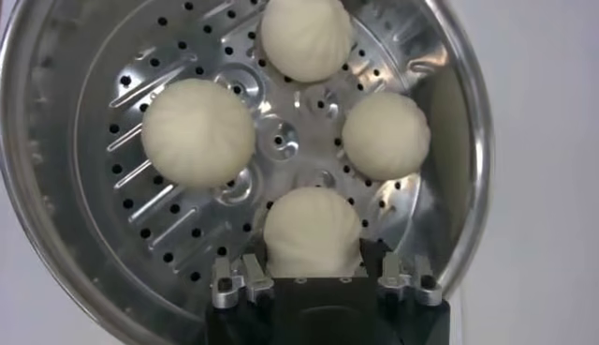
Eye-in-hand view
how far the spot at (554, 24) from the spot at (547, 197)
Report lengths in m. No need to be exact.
Around 0.21 meters, point to point.
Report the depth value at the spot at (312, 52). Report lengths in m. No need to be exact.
0.22 meters from the camera.
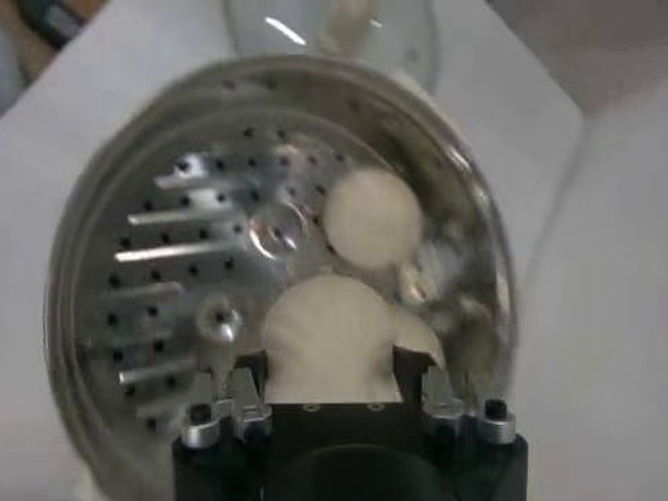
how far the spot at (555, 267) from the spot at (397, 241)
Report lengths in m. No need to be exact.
Around 0.39 meters, point to point.
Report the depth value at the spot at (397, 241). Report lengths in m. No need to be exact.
0.32 meters from the camera.
